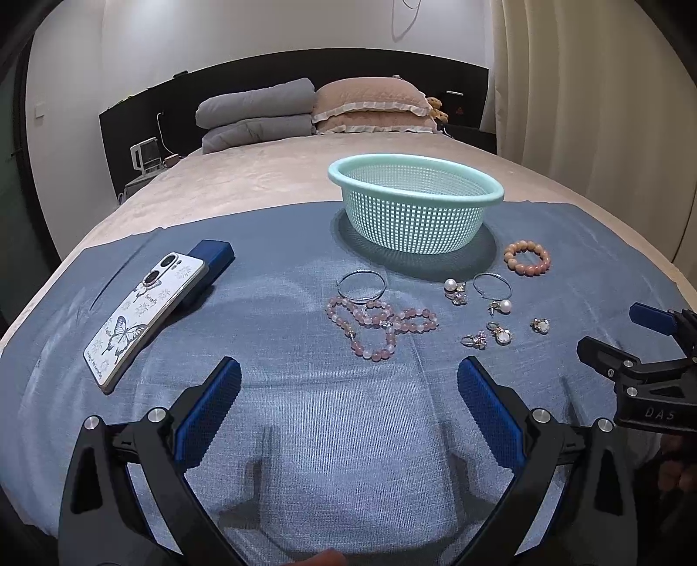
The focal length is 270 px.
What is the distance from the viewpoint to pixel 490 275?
0.258 meters

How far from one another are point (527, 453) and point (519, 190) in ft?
1.980

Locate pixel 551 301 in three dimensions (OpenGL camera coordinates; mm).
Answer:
(206, -18, -217)

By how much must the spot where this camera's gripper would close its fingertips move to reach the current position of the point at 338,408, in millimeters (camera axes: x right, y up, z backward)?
(-6, -41, -20)

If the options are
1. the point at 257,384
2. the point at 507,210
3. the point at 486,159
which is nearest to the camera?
the point at 257,384

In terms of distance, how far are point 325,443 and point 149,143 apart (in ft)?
6.050

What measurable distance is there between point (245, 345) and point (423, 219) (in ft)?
0.605

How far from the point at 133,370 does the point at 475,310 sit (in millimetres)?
295

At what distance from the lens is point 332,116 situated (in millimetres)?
1216

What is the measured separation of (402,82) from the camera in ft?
3.954

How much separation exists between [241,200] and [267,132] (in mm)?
946

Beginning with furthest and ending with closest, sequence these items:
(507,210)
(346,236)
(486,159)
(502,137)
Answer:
(502,137) → (486,159) → (507,210) → (346,236)

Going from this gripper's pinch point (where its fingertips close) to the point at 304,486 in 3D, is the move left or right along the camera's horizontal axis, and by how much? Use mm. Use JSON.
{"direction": "left", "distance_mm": 24}

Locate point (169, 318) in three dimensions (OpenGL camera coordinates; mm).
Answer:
(-167, -32, -209)

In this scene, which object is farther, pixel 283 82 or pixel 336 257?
pixel 283 82

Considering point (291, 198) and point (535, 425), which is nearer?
point (535, 425)

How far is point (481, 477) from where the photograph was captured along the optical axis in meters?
0.107

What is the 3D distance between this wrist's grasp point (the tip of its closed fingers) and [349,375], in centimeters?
4.6

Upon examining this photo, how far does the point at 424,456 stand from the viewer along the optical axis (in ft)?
0.405

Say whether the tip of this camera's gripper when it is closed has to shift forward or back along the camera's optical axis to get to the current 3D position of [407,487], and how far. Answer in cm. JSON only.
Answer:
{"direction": "back", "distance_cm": 2.1}

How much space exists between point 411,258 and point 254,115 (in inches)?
49.98

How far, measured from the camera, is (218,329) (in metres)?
0.203

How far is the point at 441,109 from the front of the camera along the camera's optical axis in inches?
59.57

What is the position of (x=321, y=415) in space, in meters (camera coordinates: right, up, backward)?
(-0.017, -0.079, -0.147)

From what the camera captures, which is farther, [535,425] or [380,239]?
[380,239]

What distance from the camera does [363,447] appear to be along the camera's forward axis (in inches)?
5.14

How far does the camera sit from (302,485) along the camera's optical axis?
11.2cm
